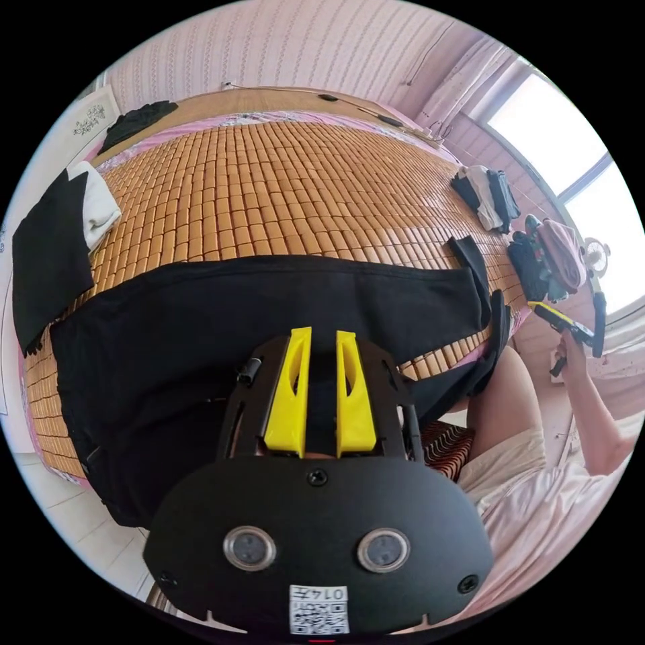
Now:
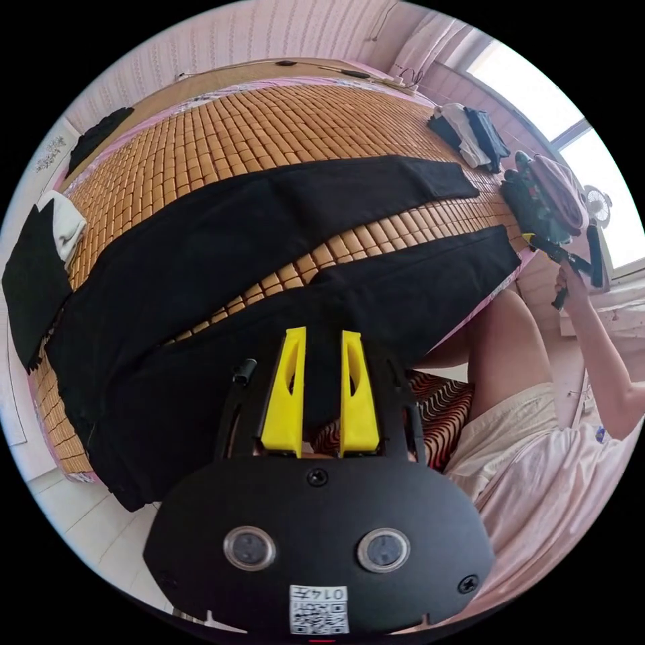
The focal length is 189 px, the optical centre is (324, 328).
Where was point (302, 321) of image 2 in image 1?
hidden
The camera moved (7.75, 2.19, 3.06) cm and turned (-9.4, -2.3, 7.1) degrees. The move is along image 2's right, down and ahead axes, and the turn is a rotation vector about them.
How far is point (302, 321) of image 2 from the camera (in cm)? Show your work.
Match in image 1: hidden, so can't triangulate
Depth ≈ 22.4 cm
